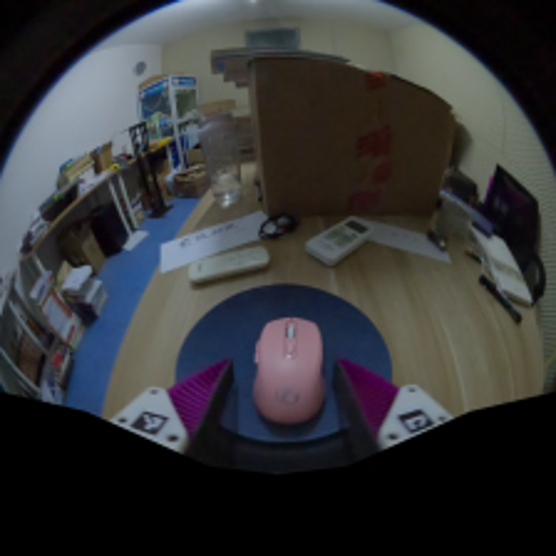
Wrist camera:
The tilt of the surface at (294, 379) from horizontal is 7 deg.
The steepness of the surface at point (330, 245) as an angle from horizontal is 3 deg.
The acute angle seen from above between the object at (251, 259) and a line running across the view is 16 deg.
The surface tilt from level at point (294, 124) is 90 deg.
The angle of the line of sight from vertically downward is 45 deg.
